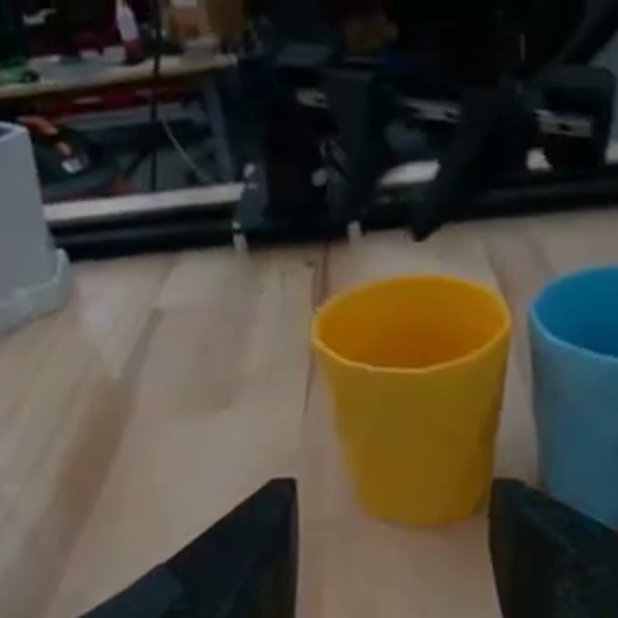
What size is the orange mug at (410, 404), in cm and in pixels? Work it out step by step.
Actual span ~ 12.1 cm
Endpoints: (410, 275), (410, 524)
Span in pixels = 524 - 275 = 249 px
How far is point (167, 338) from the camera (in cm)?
53.4
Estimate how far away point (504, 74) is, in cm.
36.8
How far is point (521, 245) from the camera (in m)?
0.596
